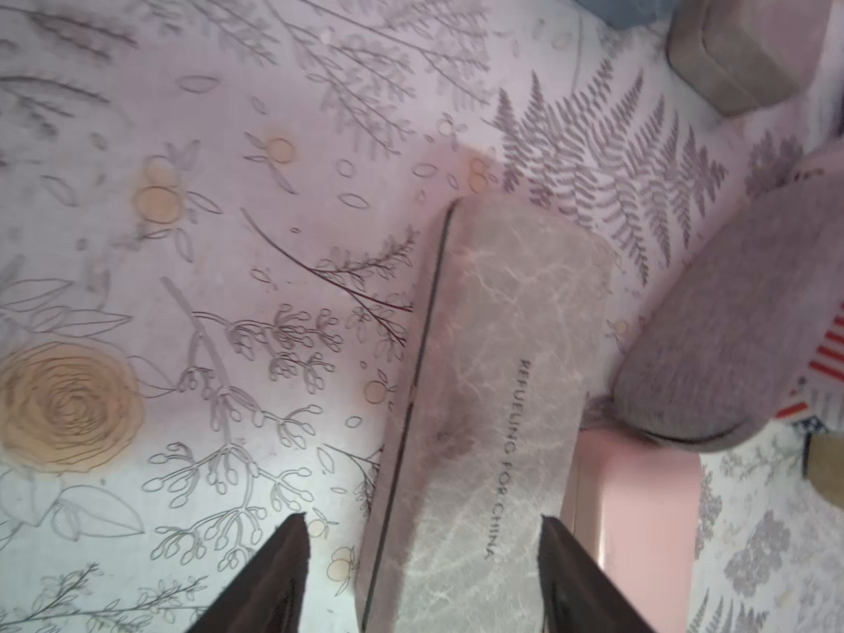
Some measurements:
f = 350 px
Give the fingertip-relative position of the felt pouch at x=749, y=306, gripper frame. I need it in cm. Right by 14.0 cm; up by 2.5 cm; forward by 8.1 cm.
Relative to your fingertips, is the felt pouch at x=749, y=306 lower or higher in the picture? Higher.
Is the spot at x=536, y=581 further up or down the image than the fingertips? Down.
